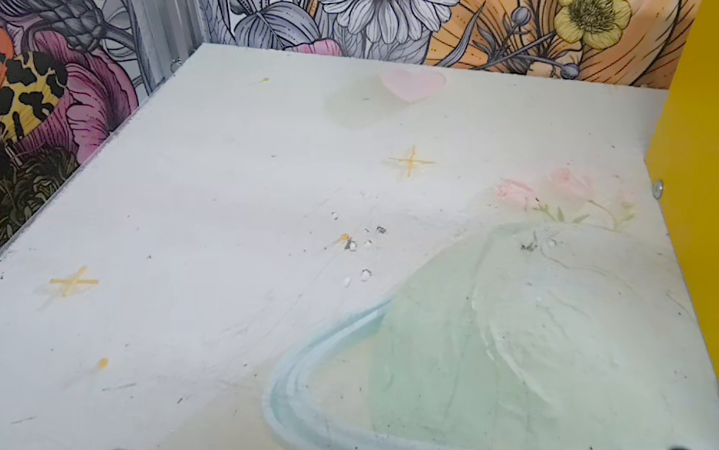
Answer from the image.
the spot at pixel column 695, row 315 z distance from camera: 0.242m
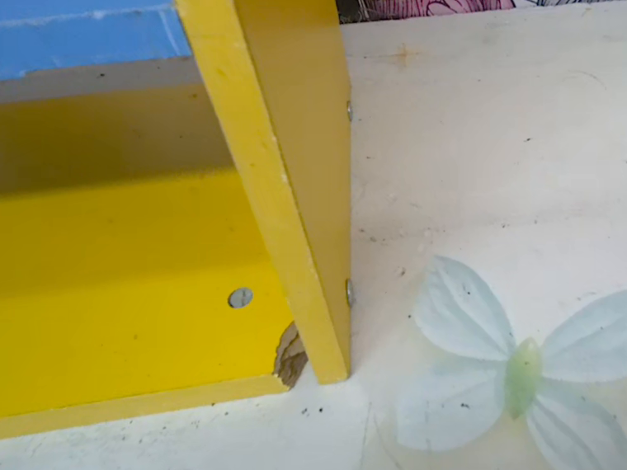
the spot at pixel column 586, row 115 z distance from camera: 0.294m
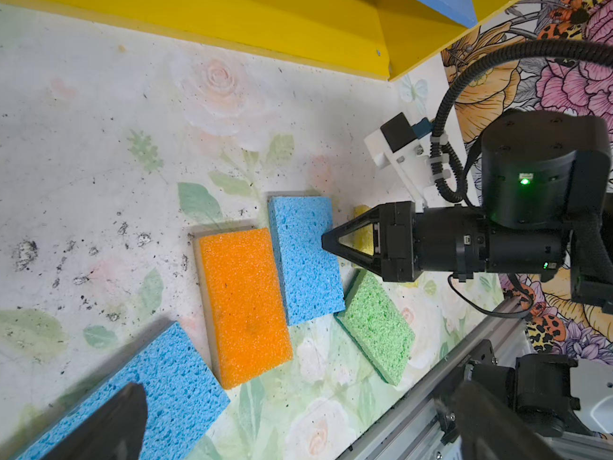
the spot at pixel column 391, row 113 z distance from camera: 0.515m
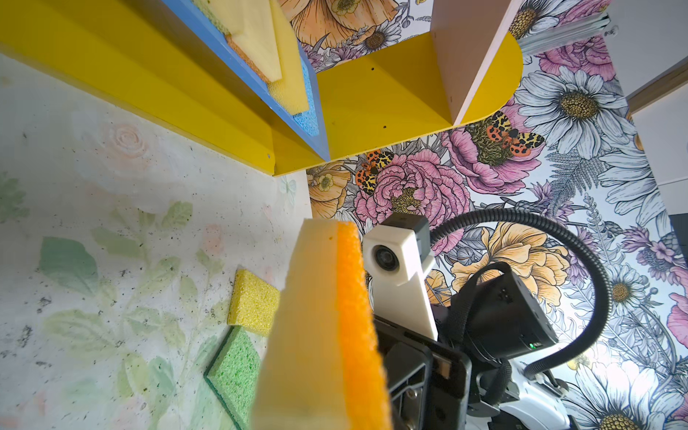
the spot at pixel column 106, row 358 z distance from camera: 0.205m
